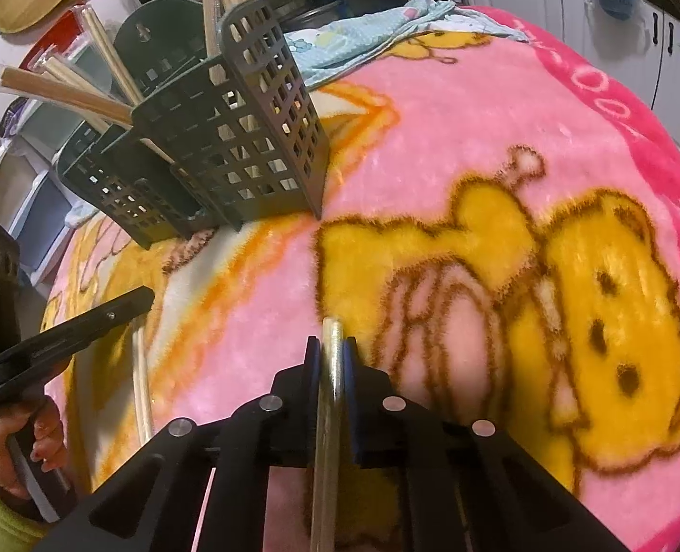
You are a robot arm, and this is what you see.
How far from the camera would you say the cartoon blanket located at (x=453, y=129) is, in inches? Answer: 6.6 inches
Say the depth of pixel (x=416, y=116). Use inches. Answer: 7.3 inches
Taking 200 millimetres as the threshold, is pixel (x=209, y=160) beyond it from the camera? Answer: no
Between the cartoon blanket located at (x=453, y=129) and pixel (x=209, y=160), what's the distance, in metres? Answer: 0.154 metres
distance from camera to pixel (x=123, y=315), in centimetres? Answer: 16.2 centimetres
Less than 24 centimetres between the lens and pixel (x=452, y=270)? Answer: yes
